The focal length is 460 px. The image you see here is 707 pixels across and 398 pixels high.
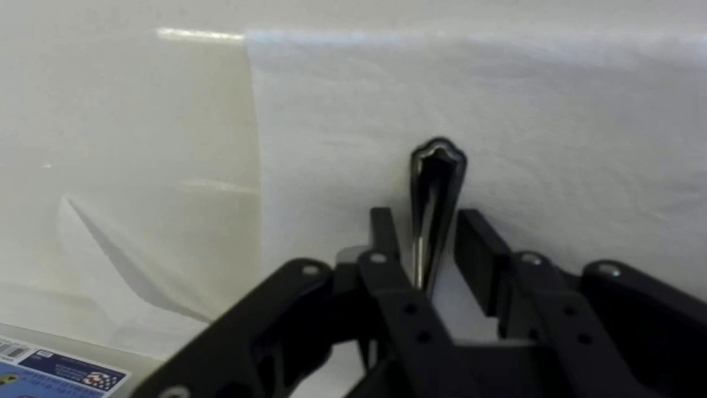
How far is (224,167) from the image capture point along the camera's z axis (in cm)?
18.4

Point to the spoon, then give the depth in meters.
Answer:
(436, 198), 0.157 meters

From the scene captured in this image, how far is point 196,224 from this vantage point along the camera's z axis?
0.652 ft

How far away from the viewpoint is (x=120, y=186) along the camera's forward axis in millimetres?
200

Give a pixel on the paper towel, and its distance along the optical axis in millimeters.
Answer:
[326, 129], 165 millimeters

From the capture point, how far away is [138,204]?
0.662 ft

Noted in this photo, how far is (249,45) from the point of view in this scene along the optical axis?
162mm

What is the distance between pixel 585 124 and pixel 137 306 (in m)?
0.208

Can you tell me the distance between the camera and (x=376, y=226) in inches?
5.94

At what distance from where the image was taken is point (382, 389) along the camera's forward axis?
0.275ft

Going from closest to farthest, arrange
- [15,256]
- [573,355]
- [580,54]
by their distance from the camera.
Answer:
1. [573,355]
2. [580,54]
3. [15,256]

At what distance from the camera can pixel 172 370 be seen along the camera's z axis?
0.279 feet

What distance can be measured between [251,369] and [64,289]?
7.62 inches

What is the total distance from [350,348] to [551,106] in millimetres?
127

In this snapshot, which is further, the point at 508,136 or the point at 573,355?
the point at 508,136

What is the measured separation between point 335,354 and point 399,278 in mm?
102

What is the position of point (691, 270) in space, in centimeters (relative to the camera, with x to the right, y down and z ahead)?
(11.2, 2.4, 15.6)

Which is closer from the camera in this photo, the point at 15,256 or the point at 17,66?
the point at 17,66

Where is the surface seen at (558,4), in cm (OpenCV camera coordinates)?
(6.1, -5.8, 13.7)
